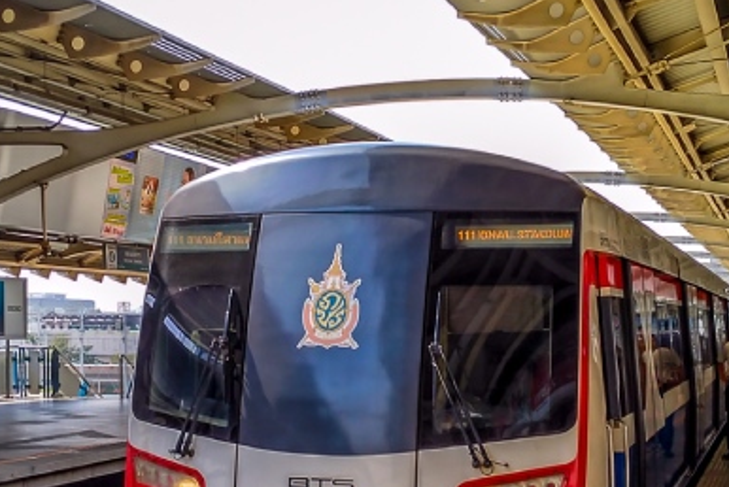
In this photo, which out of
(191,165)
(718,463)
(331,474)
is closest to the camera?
(331,474)

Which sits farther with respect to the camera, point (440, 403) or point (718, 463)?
point (718, 463)

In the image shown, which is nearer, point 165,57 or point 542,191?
point 542,191

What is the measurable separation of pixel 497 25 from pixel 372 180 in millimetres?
6695

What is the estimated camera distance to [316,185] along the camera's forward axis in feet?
18.1

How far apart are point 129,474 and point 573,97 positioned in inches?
340

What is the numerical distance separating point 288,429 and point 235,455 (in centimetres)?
30

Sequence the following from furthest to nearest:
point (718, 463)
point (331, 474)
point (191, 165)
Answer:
point (191, 165)
point (718, 463)
point (331, 474)

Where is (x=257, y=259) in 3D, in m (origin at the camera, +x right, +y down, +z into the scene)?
(-0.52, 0.08, 5.51)

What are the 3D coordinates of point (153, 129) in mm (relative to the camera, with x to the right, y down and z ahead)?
(-2708, -1459, 14535)

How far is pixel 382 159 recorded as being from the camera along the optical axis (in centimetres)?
550

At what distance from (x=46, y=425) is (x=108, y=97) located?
5054 millimetres

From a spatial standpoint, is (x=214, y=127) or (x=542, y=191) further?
(x=214, y=127)

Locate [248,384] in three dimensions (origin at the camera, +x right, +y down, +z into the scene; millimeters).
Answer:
(-555, 673, 5318)

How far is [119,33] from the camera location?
42.8ft

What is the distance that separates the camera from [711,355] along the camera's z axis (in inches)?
538

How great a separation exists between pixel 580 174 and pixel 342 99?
9157mm

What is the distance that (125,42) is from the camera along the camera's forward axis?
43.6 ft

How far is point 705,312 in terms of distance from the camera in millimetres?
12855

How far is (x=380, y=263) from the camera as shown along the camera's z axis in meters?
5.32

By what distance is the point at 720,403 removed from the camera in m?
15.7

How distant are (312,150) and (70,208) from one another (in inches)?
509

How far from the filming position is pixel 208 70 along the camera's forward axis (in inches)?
586
